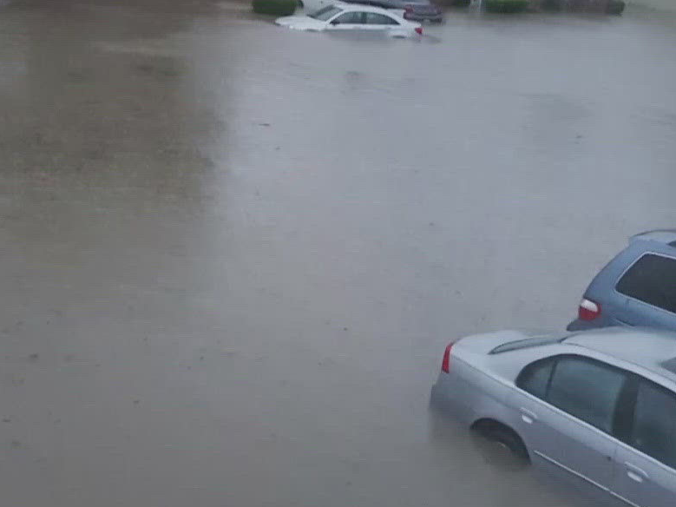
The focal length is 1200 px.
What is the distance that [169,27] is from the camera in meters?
26.2

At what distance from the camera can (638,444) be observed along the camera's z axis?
5.45 meters

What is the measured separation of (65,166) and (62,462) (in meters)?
6.89

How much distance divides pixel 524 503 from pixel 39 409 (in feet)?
8.37

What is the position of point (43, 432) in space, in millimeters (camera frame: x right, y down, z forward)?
(-1489, 906, 6017)

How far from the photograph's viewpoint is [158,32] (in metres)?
25.0

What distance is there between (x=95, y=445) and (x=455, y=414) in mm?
1905

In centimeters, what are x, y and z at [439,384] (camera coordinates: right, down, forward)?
(54, 70, 659)

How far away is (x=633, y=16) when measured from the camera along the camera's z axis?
2407 centimetres

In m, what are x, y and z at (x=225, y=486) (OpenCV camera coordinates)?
(-0.53, 1.08, 5.60)

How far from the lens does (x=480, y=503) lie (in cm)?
560

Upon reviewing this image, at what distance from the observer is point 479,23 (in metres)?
30.5

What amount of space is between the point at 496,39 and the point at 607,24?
3.49m

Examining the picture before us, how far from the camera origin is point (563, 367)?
236 inches

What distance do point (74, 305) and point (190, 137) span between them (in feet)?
20.9

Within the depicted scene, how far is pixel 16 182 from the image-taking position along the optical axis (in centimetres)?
1130

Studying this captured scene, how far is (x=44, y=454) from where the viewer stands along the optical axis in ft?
18.9

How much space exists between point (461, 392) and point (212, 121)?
945 centimetres
